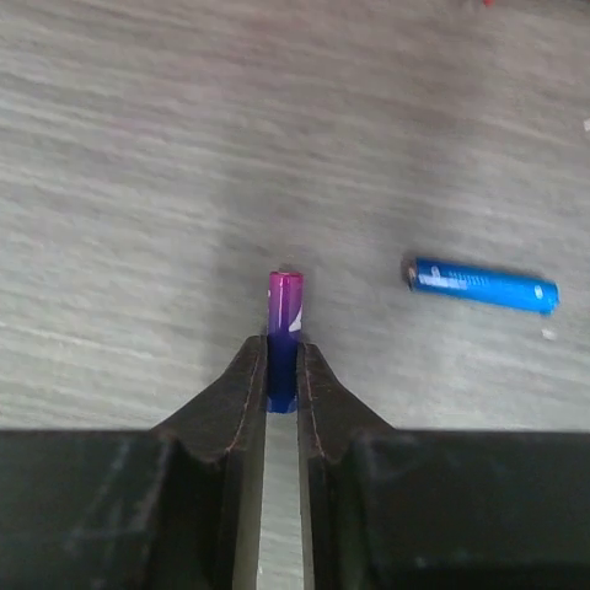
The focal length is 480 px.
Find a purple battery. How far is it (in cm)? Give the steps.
Position in the image: (284, 295)
Endpoints: (280, 412), (286, 273)
Apparent size = √((286 - 280)² + (412 - 273)²) = 139 px
Actual size ≈ 4.1 cm
Depth = focal length × actual size / apparent size = 480 × 4.1 / 139 = 14.2 cm
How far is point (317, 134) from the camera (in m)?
0.143
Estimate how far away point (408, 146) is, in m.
0.143
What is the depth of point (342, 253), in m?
0.147
